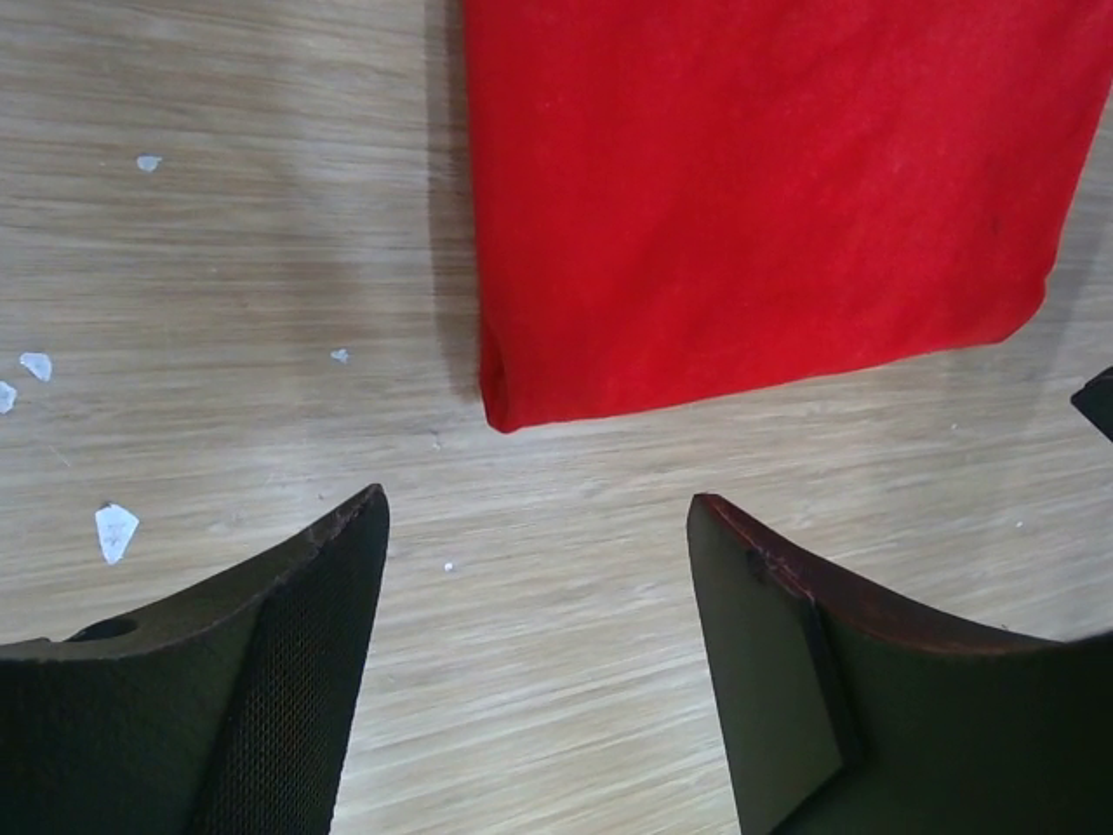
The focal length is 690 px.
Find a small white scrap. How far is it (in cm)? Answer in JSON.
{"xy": [117, 522], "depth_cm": 17.0}
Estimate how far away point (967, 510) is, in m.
0.335
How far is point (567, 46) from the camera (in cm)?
16.6
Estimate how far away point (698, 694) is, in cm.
29.5
